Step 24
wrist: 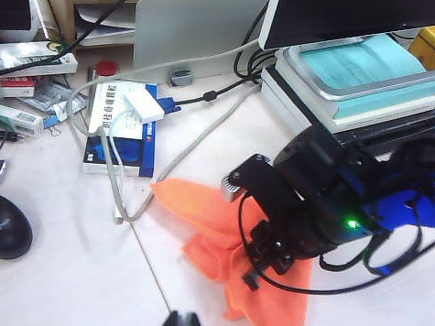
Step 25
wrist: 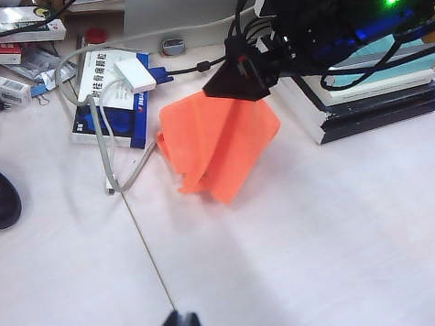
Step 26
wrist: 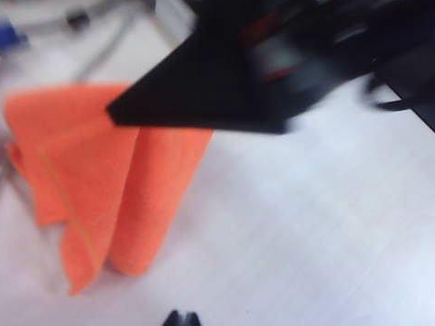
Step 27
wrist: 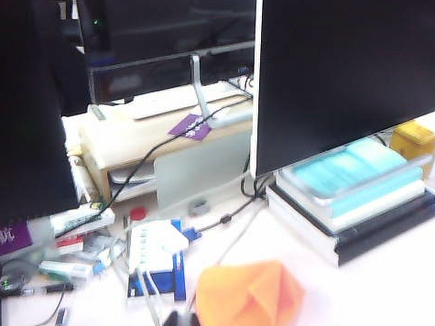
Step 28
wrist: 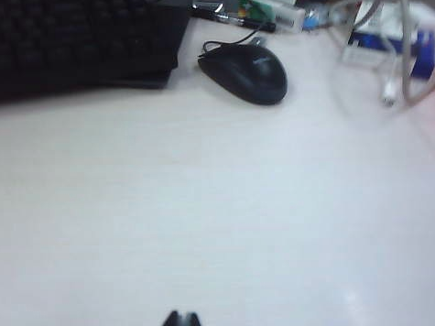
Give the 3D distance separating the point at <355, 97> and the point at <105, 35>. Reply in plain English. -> approx 25.5 cm
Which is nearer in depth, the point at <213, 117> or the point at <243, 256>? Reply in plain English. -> Closer: the point at <243, 256>
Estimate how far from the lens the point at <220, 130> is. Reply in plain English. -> 36.3 cm or so.
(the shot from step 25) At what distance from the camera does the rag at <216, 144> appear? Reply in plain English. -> Looks like 53.2 cm.
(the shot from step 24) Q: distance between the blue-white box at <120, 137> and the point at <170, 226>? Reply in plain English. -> Around 15.8 cm, point to point.
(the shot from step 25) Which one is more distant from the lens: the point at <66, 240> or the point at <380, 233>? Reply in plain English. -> My answer is the point at <380, 233>.
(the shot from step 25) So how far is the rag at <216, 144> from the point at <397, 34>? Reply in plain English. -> Best guess: 25.9 cm.
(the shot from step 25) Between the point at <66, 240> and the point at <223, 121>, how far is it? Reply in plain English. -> Close to 23.4 cm.
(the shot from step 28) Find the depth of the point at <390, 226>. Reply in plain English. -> Roughly 28.2 cm.
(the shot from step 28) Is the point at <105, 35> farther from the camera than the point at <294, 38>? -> No
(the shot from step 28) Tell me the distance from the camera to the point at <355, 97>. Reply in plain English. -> 42.0 cm or so.
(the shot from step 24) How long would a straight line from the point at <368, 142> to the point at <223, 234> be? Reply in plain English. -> My estimate is 32.5 cm.
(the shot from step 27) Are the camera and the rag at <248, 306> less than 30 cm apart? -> No
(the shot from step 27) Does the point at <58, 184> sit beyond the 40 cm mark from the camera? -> Yes
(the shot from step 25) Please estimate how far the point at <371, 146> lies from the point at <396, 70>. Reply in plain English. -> It's about 13.9 cm.
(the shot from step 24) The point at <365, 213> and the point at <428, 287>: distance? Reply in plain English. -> Around 28.8 cm.
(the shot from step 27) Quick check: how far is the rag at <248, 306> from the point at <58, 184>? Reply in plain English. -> Straight line: 33.2 cm.
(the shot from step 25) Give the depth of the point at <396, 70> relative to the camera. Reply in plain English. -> I'd estimate 70.4 cm.
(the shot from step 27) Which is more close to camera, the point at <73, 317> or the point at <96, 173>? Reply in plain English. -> The nearer one is the point at <73, 317>.
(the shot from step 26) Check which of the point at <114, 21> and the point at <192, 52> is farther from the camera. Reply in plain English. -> The point at <114, 21> is the farther one.
